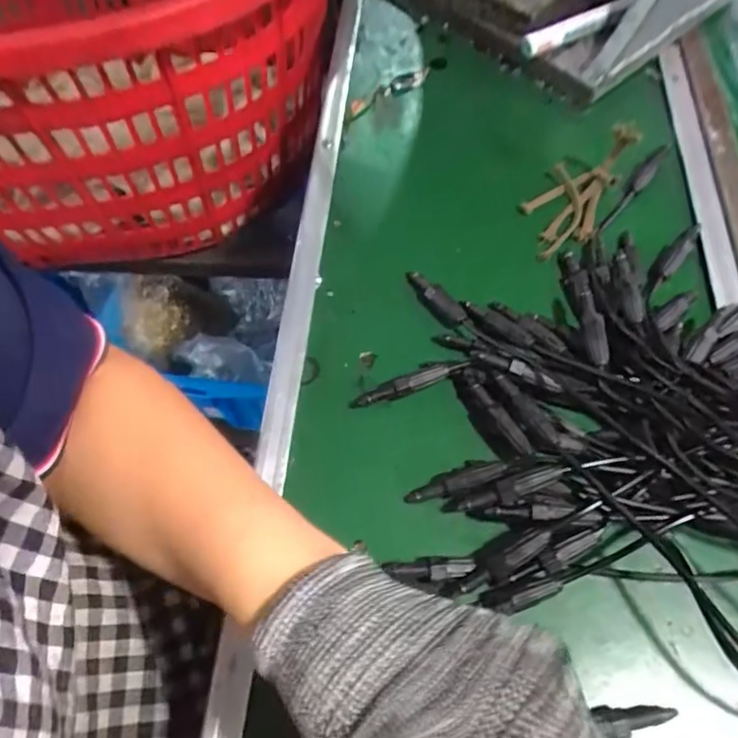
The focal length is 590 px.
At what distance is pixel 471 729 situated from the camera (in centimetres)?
15.1

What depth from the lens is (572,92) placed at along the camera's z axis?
0.457 metres

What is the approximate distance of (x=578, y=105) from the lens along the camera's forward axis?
459 millimetres

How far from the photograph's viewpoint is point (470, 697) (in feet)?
0.506

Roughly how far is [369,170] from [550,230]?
0.143 metres

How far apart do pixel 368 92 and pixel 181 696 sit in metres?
0.455

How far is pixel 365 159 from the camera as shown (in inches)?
17.36

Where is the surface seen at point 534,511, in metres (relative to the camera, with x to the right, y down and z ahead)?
(0.082, 0.070, 0.288)

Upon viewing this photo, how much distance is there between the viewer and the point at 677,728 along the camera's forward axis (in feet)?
0.851

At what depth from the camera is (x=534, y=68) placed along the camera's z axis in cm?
46.5

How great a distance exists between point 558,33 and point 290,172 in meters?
0.304

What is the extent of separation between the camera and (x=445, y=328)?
360 mm

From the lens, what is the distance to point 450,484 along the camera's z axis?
30.4cm

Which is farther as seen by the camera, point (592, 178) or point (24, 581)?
point (592, 178)

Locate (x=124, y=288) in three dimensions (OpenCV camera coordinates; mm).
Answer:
(-384, -126, 922)

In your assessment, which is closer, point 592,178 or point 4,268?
point 4,268

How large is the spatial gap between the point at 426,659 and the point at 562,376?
0.653 ft

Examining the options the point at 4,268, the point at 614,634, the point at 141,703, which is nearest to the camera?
the point at 4,268

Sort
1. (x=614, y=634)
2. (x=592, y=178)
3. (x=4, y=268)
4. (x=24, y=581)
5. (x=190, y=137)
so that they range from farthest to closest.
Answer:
(x=190, y=137) → (x=592, y=178) → (x=614, y=634) → (x=4, y=268) → (x=24, y=581)

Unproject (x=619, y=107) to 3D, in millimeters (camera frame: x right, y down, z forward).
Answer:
(206, -214, 480)

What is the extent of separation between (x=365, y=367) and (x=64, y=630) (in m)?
0.202

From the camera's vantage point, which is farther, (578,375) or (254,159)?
(254,159)

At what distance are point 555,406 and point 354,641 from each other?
0.198 m
